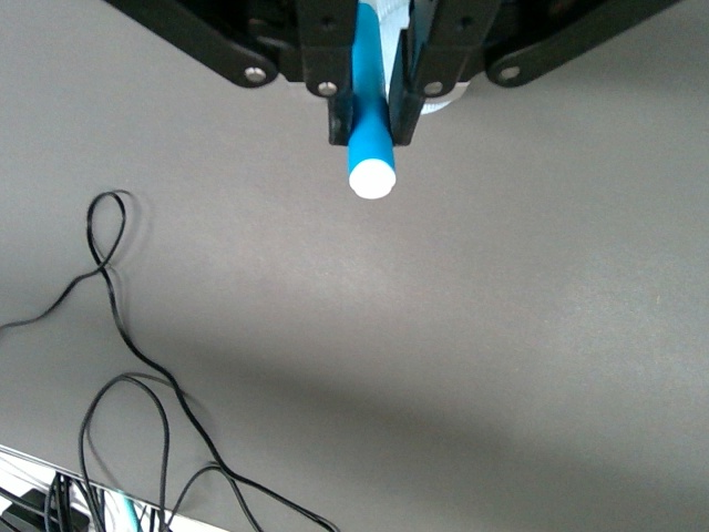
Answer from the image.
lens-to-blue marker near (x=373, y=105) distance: 150 millimeters
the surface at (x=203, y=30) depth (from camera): 94 millimeters
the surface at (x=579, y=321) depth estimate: 342 millimeters
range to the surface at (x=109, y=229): 395 millimeters
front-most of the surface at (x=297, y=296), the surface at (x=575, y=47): The surface at (x=575, y=47)
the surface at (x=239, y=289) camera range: 385 millimeters
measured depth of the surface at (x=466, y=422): 374 millimeters
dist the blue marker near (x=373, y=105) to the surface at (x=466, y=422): 311 millimeters
